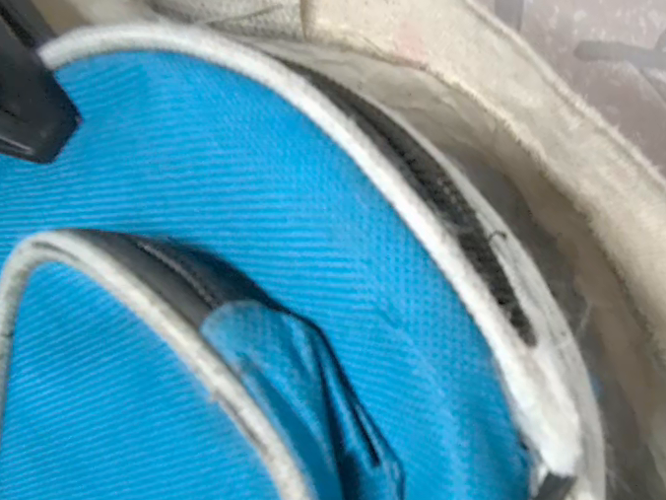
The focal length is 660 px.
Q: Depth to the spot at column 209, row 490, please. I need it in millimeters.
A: 119 millimetres
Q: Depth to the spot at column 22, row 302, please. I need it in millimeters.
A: 155 millimetres
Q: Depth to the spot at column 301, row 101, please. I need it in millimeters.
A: 111 millimetres
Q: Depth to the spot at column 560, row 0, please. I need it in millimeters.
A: 432 millimetres
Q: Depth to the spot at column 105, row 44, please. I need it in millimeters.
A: 139 millimetres
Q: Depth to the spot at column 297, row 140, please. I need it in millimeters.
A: 112 millimetres
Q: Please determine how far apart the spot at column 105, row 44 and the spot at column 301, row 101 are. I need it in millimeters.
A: 47 millimetres
